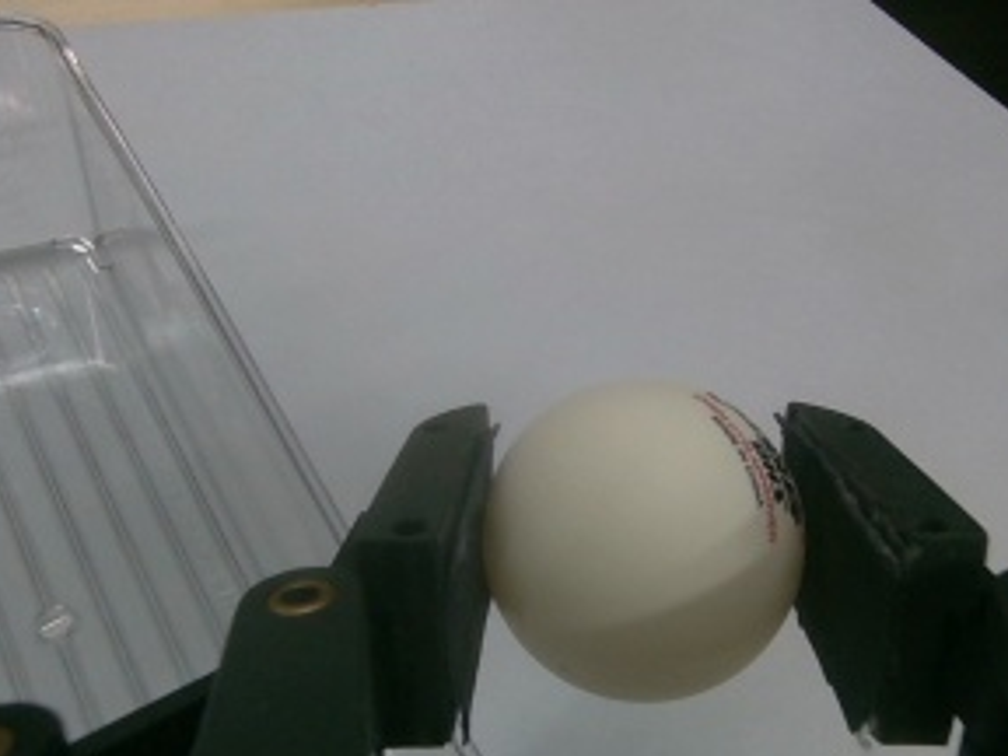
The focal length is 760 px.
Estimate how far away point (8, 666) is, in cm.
17.4
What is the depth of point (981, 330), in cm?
36.6
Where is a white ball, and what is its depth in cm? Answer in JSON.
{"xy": [642, 509], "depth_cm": 7.2}
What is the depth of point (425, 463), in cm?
8.9
